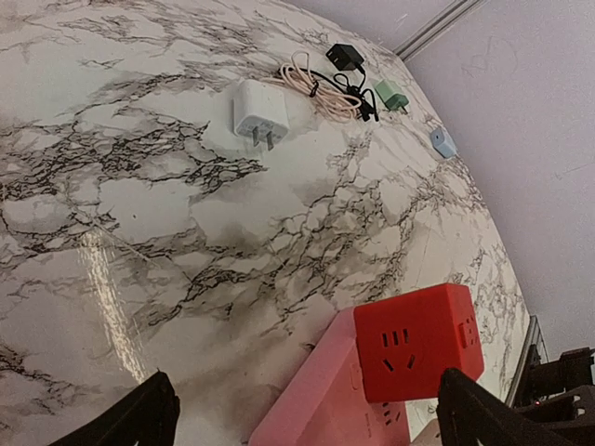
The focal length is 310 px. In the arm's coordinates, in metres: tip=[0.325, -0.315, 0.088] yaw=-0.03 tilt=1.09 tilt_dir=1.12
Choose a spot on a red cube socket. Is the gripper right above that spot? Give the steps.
Red cube socket: pixel (414, 334)
Spot straight below the gripper: (213, 388)
Gap right in the picture ~ 0.076 m
Gap up in the picture ~ 0.026 m
Picture right, in the arm's axes = (cos(yaw), sin(yaw)) = (cos(-0.03), sin(-0.03)) = (1.000, -0.030)
Picture up, in the arm's axes = (-sin(yaw), cos(yaw)) = (0.030, 1.000)
Move = gap right * picture right + gap up * picture up = 0.076 * (1.000, -0.030) + 0.026 * (0.030, 1.000) = (0.077, 0.024) m
Target = tip + move = (0.325, -0.315) + (0.077, 0.024) = (0.402, -0.291) m
Length of the move = sqrt(0.077**2 + 0.024**2) = 0.081 m
Lined up (within 0.02 m)? 0.081 >= 0.02, so no
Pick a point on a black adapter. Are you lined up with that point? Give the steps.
Black adapter: pixel (344, 56)
Spot straight below the gripper: (213, 388)
Gap right in the picture ~ 0.116 m
Gap up in the picture ~ 0.404 m
Picture right, in the arm's axes = (cos(yaw), sin(yaw)) = (cos(-0.03), sin(-0.03)) = (1.000, -0.030)
Picture up, in the arm's axes = (-sin(yaw), cos(yaw)) = (0.030, 1.000)
Move = gap right * picture right + gap up * picture up = 0.116 * (1.000, -0.030) + 0.404 * (0.030, 1.000) = (0.128, 0.401) m
Target = tip + move = (0.325, -0.315) + (0.128, 0.401) = (0.453, 0.086) m
Length of the move = sqrt(0.128**2 + 0.401**2) = 0.421 m
Lined up (within 0.02 m)? 0.421 >= 0.02, so no
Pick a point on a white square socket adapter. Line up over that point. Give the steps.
White square socket adapter: pixel (261, 120)
Spot straight below the gripper: (213, 388)
Gap right in the picture ~ 0.004 m
Gap up in the picture ~ 0.181 m
Picture right, in the arm's axes = (cos(yaw), sin(yaw)) = (cos(-0.03), sin(-0.03)) = (1.000, -0.030)
Picture up, in the arm's axes = (-sin(yaw), cos(yaw)) = (0.030, 1.000)
Move = gap right * picture right + gap up * picture up = 0.004 * (1.000, -0.030) + 0.181 * (0.030, 1.000) = (0.009, 0.181) m
Target = tip + move = (0.325, -0.315) + (0.009, 0.181) = (0.334, -0.134) m
Length of the move = sqrt(0.009**2 + 0.181**2) = 0.181 m
Lined up to begin with (within 0.02 m)? 0.181 >= 0.02, so no
